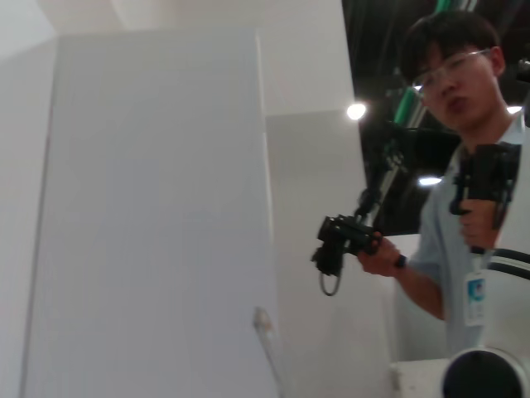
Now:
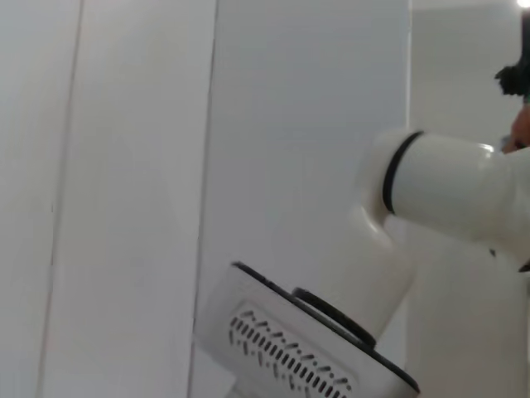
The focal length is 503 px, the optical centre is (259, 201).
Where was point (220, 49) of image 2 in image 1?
[47, 148]
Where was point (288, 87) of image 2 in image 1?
[131, 190]
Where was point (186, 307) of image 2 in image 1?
out of view
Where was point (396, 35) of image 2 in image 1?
[245, 136]
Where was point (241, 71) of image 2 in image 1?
[74, 173]
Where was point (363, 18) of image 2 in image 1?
[210, 119]
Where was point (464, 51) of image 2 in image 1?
[305, 158]
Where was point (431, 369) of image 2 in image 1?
out of view
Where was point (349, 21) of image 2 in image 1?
[196, 122]
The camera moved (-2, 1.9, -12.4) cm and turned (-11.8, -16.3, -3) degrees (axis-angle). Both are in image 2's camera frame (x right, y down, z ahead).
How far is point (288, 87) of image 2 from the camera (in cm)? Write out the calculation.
Match in image 1: (131, 190)
Lens distortion: small
With the camera's turn undone = (131, 190) rotated by (11.8, 16.3, 3) degrees = (279, 83)
Parallax in x = 279 - 288 = -9 px, too small to triangulate
Estimated depth ~ 102.6 cm
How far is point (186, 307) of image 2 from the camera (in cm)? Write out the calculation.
Match in image 1: out of view, so can't triangulate
Estimated depth ~ 97.0 cm
